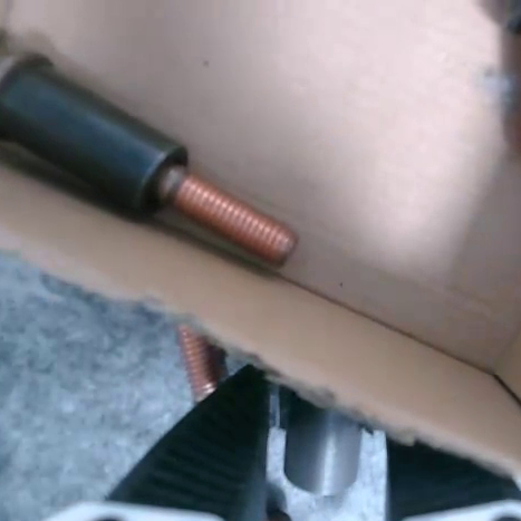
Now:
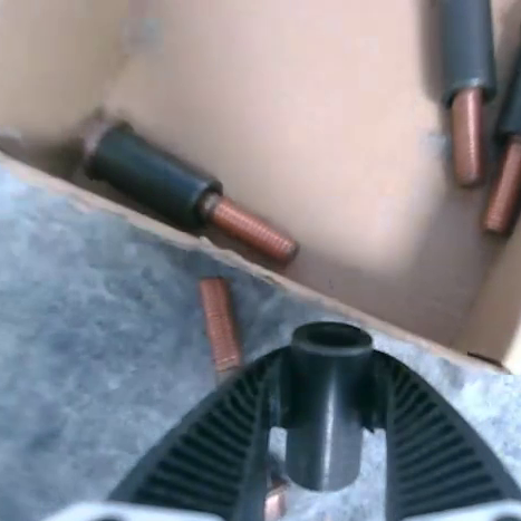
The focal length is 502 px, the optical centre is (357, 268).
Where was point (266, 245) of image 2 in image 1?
[253, 240]
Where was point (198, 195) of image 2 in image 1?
[153, 171]
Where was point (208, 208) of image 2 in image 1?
[168, 188]
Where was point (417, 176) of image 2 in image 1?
[463, 135]
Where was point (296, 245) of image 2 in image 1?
[294, 239]
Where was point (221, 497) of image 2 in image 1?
on the gripper
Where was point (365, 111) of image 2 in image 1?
[391, 31]
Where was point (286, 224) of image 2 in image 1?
[280, 201]
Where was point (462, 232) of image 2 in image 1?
[520, 217]
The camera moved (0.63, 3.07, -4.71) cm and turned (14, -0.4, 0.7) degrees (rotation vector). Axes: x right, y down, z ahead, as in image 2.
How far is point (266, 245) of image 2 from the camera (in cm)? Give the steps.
In image 1: (253, 240)
Lens distortion: small
Corrected for the turn = (253, 240) rotated by (-14, 0.4, -0.7) degrees = (255, 365)
Shift in y = 365 - 245 = 120 px
Pixels from centre = 365 - 268 = 97 px
Depth = (focal length × move down - pixels from centre × move ahead) / shift = (502 × 3.07 - 97 × (-4.71)) / 120 = (1541.14 - (-456.87)) / 120 = 1998.01 / 120 = 16.7 cm
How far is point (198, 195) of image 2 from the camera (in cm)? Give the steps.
In image 1: (153, 171)
Lens distortion: small
Corrected for the turn = (153, 171) rotated by (-14, 0.4, -0.7) degrees = (160, 297)
Shift in y = 297 - 195 = 102 px
Pixels from centre = 297 - 268 = 29 px
Depth = (focal length × move down - pixels from centre × move ahead) / shift = (502 × 3.07 - 29 × (-4.71)) / 102 = (1541.14 - (-136.59)) / 102 = 1677.73 / 102 = 16.4 cm
